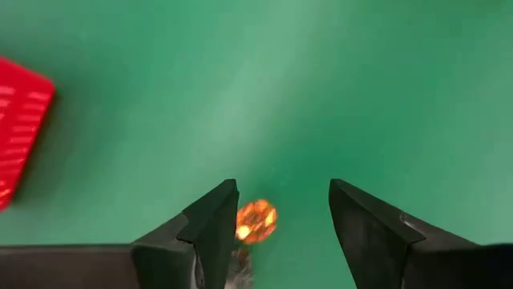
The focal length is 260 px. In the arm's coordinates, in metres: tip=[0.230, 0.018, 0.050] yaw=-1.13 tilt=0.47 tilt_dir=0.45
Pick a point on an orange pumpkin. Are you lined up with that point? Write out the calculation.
Orange pumpkin: pixel (256, 221)
Spot straight below the gripper: (276, 188)
Error right in the image ≈ -0.013 m
Error up in the image ≈ -0.017 m
Image right, in the arm's axes = (cos(yaw), sin(yaw)) = (cos(-1.13), sin(-1.13)) = (0.427, -0.904)
Image up, in the arm's axes = (-sin(yaw), cos(yaw)) = (0.904, 0.427)
Move = error right × image right + error up × image up = -0.013 × (0.427, -0.904) + (-0.017) × (0.904, 0.427) = (-0.021, 0.004) m
New position = tip + move = (0.230, 0.018) + (-0.021, 0.004) = (0.209, 0.022) m
Length of the move = √((-0.021)² + 0.004²) = 0.021 m
Lined up (within 0.02 m)? 0.021 ≥ 0.02, so no
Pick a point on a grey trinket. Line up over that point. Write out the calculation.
Grey trinket: pixel (237, 271)
Spot straight below the gripper: (276, 188)
Error right in the image ≈ -0.023 m
Error up in the image ≈ -0.047 m
Image right, in the arm's axes = (cos(yaw), sin(yaw)) = (cos(-1.13), sin(-1.13)) = (0.427, -0.904)
Image up, in the arm's axes = (-sin(yaw), cos(yaw)) = (0.904, 0.427)
Move = error right × image right + error up × image up = -0.023 × (0.427, -0.904) + (-0.047) × (0.904, 0.427) = (-0.052, 0.001) m
New position = tip + move = (0.230, 0.018) + (-0.052, 0.001) = (0.178, 0.019) m
Length of the move = √((-0.052)² + 0.001²) = 0.052 m
Lined up before the move (within 0.02 m)? 0.052 ≥ 0.02, so no
